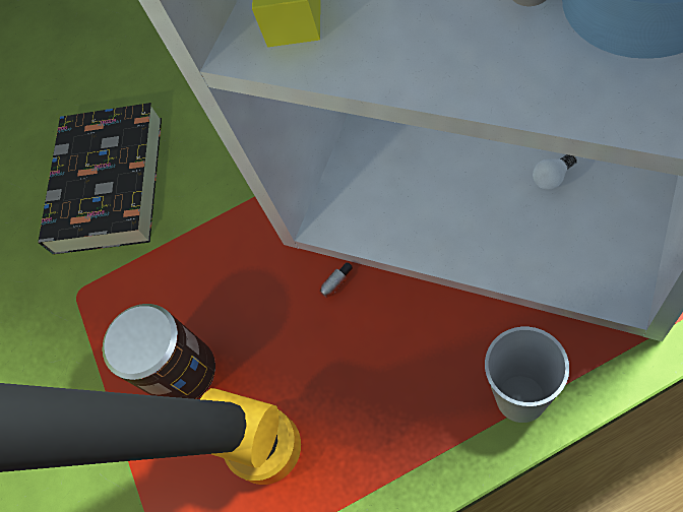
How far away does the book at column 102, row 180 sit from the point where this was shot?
840 millimetres
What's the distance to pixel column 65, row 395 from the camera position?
366 millimetres
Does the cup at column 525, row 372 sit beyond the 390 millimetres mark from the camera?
yes
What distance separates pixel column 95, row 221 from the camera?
815 millimetres
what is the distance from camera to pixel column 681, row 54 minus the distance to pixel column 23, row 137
-492 millimetres
